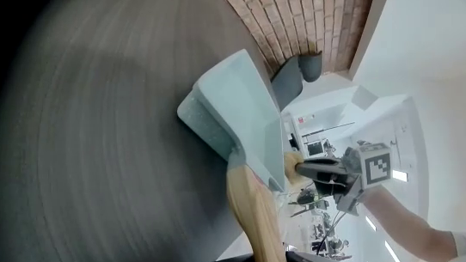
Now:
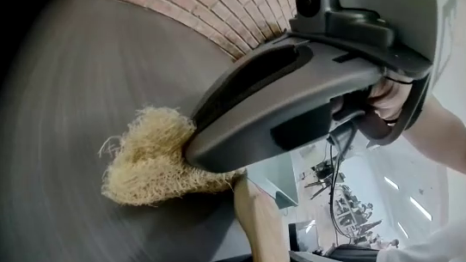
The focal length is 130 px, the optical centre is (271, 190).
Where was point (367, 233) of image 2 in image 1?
out of view
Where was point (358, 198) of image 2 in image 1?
[336, 229]
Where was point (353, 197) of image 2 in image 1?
[331, 226]
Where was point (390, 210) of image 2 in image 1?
[363, 248]
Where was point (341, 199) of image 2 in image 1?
[319, 225]
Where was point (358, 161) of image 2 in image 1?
hidden
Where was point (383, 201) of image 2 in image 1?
[358, 238]
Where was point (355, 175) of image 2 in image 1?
hidden
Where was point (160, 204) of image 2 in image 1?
moved
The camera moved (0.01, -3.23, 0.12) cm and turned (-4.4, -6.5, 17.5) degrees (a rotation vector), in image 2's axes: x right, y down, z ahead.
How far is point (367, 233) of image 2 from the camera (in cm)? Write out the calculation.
In image 1: out of view, so can't triangulate
Depth ≈ 310.8 cm
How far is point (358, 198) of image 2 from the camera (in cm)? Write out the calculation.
In image 1: (336, 229)
Lens distortion: too large to triangulate
Depth ≈ 325.7 cm
